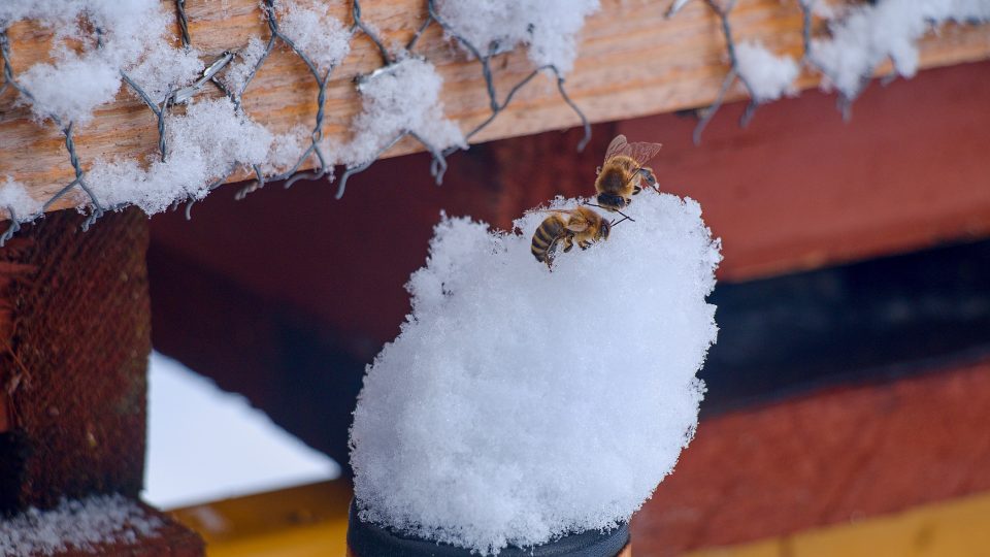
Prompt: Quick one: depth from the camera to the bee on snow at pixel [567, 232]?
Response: 20.0 cm

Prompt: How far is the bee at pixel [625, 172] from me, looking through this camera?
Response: 22.4 cm

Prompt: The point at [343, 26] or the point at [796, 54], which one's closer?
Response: The point at [343, 26]

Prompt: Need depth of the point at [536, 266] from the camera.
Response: 19.5 cm

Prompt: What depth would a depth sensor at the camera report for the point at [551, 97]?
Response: 22.0 cm

